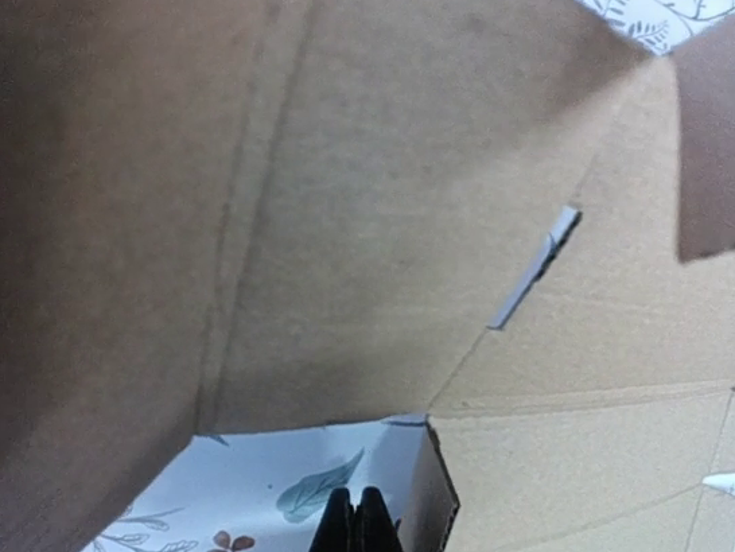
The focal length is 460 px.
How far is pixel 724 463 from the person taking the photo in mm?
176

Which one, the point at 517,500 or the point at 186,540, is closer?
the point at 186,540

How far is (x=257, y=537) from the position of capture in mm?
123

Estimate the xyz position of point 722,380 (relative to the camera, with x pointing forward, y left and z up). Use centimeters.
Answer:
(16.7, -16.6, -4.9)

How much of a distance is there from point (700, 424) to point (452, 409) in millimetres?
140

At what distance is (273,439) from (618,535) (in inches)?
5.89

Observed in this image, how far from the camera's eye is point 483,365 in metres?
0.117

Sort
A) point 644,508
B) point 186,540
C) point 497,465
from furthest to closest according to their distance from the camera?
point 644,508 → point 497,465 → point 186,540

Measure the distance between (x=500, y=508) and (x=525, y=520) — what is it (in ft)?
0.046

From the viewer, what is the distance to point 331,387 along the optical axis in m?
0.112

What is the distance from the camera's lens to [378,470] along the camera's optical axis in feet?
0.438

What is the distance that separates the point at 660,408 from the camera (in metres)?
0.163

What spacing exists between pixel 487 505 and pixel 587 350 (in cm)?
6.1

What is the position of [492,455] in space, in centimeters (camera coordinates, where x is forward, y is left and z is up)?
(13.8, -4.1, -5.8)

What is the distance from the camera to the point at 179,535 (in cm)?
11.7

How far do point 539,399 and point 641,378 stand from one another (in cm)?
4.5

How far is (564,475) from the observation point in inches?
5.76

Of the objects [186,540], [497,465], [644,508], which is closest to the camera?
[186,540]

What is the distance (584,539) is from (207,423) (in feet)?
0.487

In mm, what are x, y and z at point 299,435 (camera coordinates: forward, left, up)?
(128, 20, -47)

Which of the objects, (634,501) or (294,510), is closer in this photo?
(294,510)

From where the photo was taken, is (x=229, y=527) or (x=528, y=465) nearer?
(x=229, y=527)

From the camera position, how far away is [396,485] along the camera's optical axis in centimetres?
13.5
